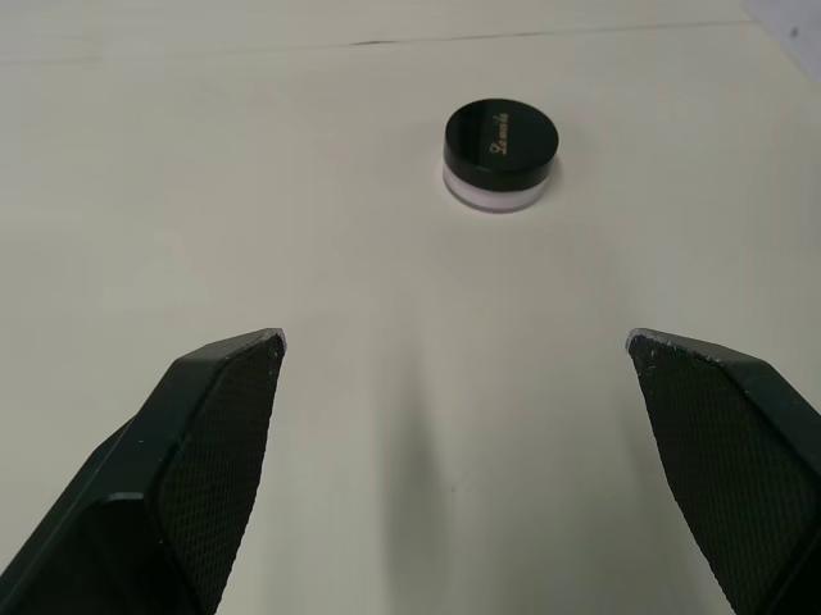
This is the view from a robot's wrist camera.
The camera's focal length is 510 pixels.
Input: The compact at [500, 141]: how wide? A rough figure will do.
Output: I'd say 5 cm.
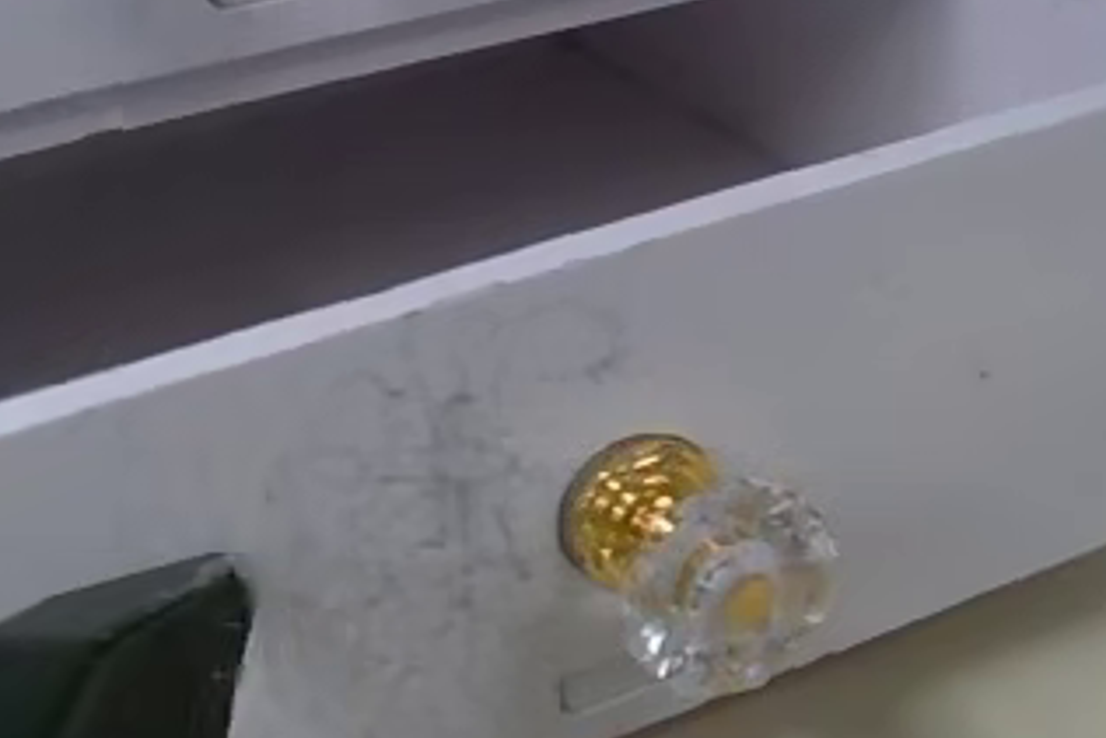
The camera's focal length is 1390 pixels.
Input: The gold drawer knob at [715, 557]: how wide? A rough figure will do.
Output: I'd say 2 cm.
